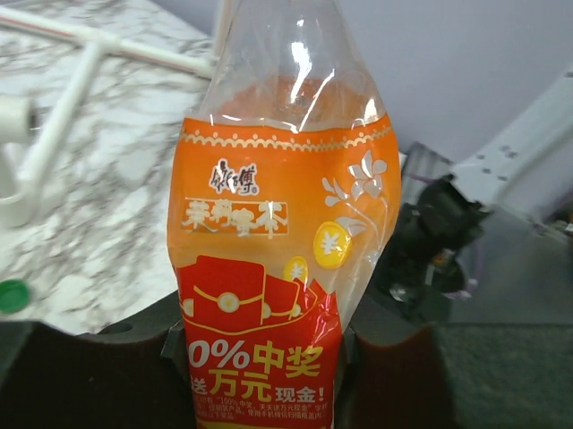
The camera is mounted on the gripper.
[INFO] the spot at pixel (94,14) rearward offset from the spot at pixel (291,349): 58 centimeters.
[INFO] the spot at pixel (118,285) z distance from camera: 37 centimeters.
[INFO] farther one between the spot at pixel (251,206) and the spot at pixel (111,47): The spot at pixel (111,47).
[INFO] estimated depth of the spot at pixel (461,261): 58 centimeters.
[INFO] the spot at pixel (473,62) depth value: 62 centimeters.
